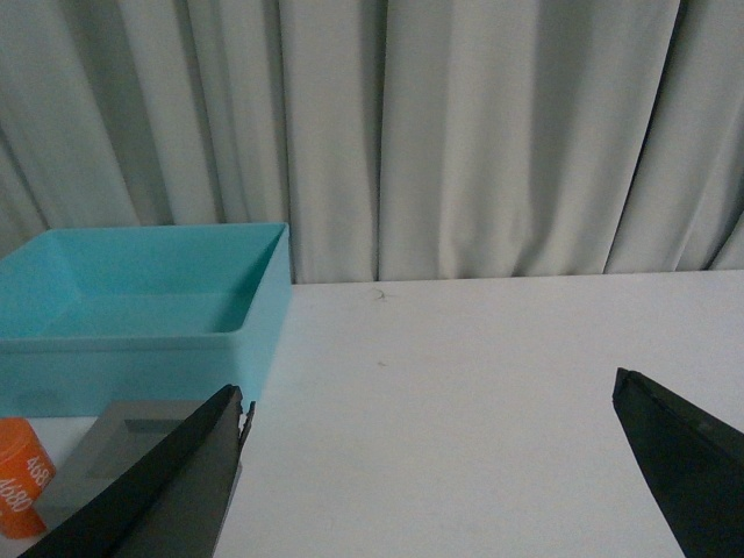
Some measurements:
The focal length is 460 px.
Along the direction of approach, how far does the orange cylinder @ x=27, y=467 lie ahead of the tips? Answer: 14.0 cm.
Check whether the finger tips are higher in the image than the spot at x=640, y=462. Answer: Yes.
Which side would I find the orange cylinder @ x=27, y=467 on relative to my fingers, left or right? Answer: Left, judging by the image.
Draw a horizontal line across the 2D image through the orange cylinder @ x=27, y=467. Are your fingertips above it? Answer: Yes.
